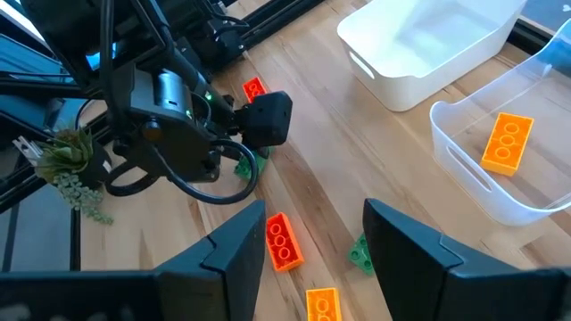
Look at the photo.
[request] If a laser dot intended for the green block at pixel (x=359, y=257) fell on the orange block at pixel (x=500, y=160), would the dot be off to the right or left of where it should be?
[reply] Right.
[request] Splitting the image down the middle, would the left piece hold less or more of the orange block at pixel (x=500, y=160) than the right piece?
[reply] Less.
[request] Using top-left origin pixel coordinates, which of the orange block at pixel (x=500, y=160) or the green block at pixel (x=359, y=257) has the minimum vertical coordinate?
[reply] The orange block.
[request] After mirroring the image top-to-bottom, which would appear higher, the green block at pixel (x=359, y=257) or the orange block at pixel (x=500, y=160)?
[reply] The green block.
